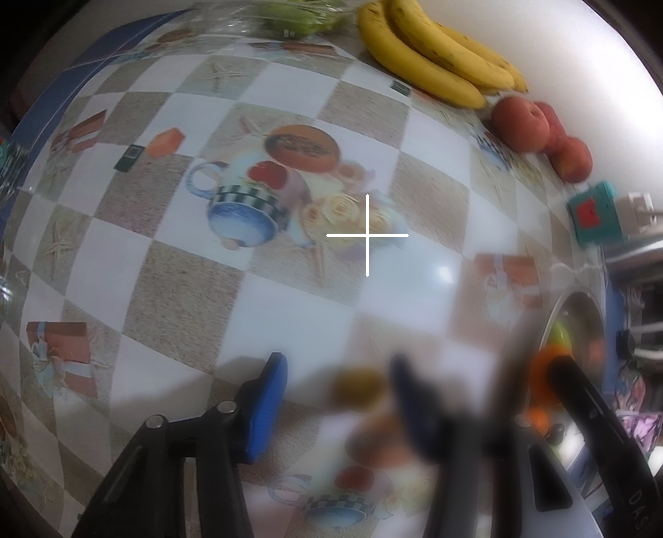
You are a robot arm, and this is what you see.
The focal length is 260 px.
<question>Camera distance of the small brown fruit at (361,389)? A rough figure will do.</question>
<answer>12 centimeters.</answer>
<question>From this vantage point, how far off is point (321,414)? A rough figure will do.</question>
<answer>14 centimeters.</answer>
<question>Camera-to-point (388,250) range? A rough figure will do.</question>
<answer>16 centimeters.</answer>
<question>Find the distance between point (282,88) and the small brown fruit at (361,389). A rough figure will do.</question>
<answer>23 centimeters.</answer>
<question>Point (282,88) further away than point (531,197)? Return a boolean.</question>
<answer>False</answer>
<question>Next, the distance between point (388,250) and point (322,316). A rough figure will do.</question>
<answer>6 centimeters.</answer>
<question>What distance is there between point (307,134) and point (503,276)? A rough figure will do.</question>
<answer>19 centimeters.</answer>
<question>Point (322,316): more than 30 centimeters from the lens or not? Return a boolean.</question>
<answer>False</answer>
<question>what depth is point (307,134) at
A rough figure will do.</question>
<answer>16 centimeters.</answer>
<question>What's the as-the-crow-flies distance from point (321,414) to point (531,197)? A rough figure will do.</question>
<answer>30 centimeters.</answer>
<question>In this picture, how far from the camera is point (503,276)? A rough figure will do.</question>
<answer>18 centimeters.</answer>
